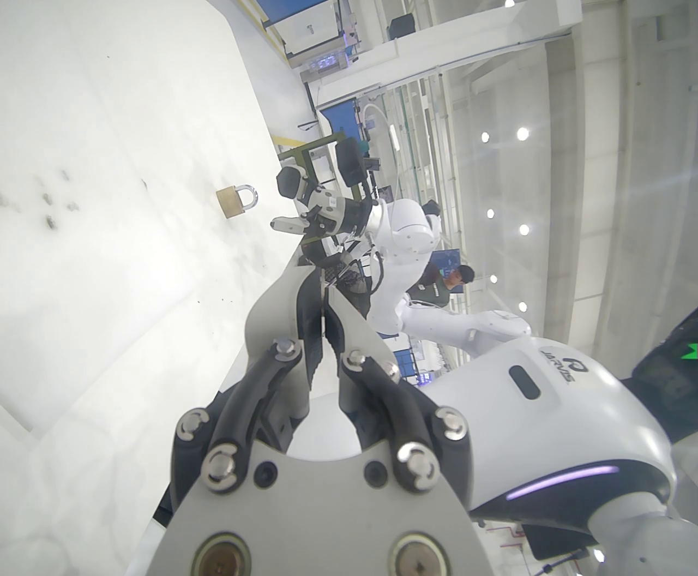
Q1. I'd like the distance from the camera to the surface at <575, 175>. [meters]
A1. 3.09 m, roughly.

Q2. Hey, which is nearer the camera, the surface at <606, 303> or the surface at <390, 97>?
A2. The surface at <606, 303>, I think.

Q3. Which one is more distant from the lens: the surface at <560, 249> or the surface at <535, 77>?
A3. I think the surface at <560, 249>.

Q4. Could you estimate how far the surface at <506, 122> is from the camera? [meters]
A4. Roughly 3.74 m.

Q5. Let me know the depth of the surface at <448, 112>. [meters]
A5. 4.30 m or so.

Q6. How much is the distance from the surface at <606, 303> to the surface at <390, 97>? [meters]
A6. Estimated: 4.79 m.

